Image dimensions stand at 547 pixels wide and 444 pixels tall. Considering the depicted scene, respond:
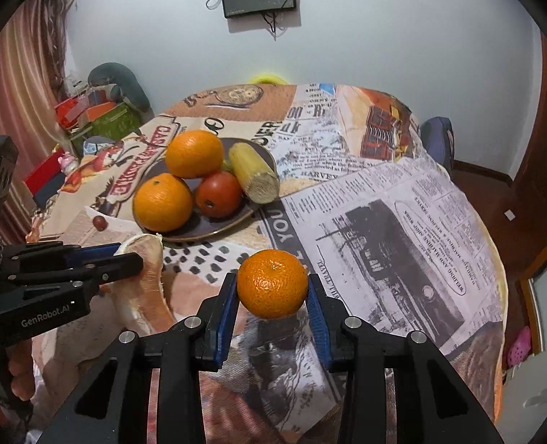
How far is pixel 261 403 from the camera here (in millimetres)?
120

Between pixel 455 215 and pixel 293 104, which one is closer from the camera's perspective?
pixel 455 215

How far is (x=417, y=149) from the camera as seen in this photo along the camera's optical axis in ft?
1.126

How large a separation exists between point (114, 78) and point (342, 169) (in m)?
1.659

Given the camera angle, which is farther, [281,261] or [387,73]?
[387,73]

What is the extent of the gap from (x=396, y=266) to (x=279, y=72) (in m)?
1.298

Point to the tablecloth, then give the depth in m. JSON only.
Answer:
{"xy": [385, 219], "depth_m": 0.225}

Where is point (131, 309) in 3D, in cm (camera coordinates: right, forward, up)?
(-11.7, 14.6, -7.1)

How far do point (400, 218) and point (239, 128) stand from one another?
362 mm

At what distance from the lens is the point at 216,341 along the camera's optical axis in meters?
0.066

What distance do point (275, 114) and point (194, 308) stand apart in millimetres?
440

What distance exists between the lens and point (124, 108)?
1.186 m

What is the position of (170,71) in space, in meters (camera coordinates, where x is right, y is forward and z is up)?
(-0.681, 1.125, 1.014)

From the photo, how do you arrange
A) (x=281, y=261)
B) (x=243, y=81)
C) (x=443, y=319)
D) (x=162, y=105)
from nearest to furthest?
(x=281, y=261)
(x=443, y=319)
(x=243, y=81)
(x=162, y=105)

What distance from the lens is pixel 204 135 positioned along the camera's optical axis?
205 mm

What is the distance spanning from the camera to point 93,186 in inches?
12.37

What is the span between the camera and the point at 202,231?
223 millimetres

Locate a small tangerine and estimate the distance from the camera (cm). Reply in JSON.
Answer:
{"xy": [272, 283], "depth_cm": 9.7}

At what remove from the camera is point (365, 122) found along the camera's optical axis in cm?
37.0
